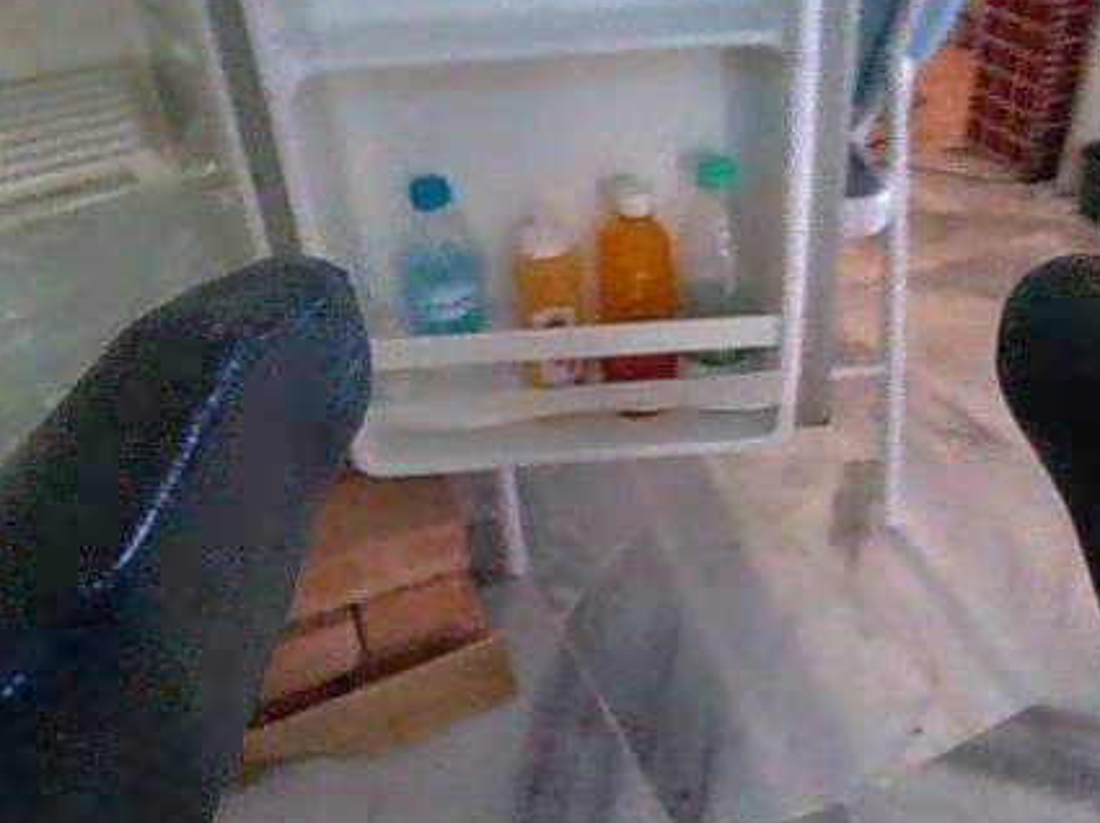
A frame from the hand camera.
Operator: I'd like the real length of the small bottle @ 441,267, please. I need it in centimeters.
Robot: I make the small bottle @ 441,267 about 11.9 cm.
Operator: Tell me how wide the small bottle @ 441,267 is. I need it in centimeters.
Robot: About 5.7 cm across.
